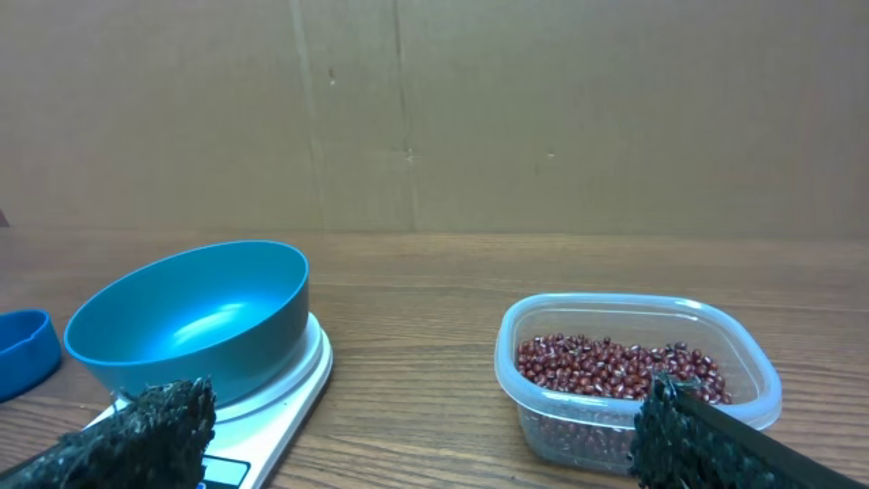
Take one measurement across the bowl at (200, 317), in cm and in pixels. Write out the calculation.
Actual size ≈ 15.9 cm
Edge pixels: (69, 323), (304, 323)
Size in pixels = 304 - 69 = 235 px
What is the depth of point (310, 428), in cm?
33.4
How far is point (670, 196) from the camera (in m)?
0.562
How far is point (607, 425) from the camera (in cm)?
24.0
